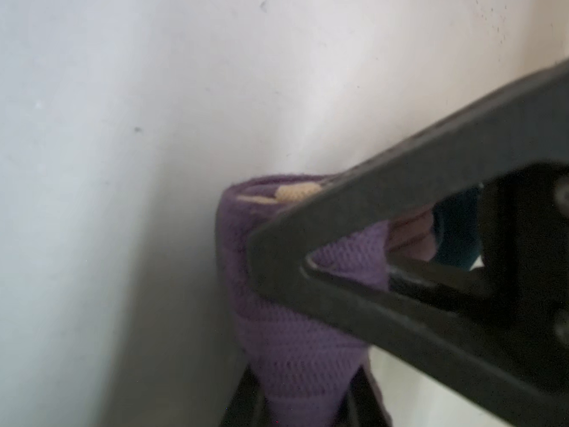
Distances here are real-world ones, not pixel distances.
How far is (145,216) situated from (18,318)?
3.2cm

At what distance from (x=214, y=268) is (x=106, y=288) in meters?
0.029

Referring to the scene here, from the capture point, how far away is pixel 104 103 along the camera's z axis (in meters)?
0.068

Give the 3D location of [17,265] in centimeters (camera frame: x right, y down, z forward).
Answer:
(-5.7, 1.0, 6.6)

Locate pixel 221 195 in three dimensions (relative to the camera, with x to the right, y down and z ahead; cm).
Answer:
(-1.8, -0.5, 8.7)

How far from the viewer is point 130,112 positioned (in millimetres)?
71

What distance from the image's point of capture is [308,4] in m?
0.093

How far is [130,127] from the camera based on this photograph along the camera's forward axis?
0.072 metres

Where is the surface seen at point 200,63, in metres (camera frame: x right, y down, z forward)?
(-0.023, -0.039, 0.078)

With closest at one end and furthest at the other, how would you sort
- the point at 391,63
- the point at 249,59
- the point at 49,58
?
the point at 49,58, the point at 249,59, the point at 391,63

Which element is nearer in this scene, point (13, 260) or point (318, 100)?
point (13, 260)

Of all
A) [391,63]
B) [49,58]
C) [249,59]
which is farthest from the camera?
[391,63]

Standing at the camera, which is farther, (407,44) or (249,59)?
(407,44)

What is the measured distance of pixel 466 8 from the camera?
0.505ft

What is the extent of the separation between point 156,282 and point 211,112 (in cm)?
4.8

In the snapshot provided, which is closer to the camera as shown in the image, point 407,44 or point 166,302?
point 166,302

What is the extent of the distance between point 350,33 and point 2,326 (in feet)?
0.421

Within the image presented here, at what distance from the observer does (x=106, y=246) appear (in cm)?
7.5

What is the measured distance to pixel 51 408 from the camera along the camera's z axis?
76 mm

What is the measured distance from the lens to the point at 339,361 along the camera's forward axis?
2.80 inches

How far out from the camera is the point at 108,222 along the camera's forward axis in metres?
0.074

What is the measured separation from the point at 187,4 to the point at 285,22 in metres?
0.031
